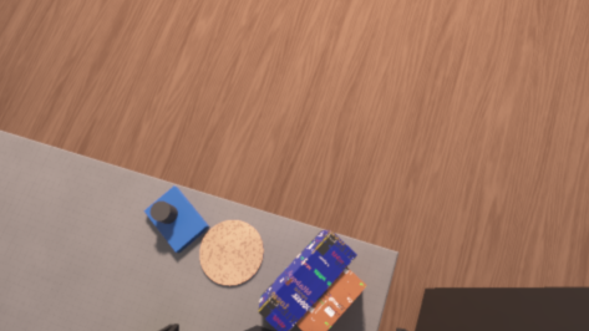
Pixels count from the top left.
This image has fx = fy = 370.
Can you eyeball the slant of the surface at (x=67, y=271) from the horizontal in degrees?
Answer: 0
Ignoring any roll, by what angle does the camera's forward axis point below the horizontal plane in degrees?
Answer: 70
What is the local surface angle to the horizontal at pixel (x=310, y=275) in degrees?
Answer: 14
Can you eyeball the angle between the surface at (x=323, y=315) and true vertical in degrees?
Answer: 90
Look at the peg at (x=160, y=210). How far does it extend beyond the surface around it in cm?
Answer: 2.5
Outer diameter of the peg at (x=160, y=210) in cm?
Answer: 2.8
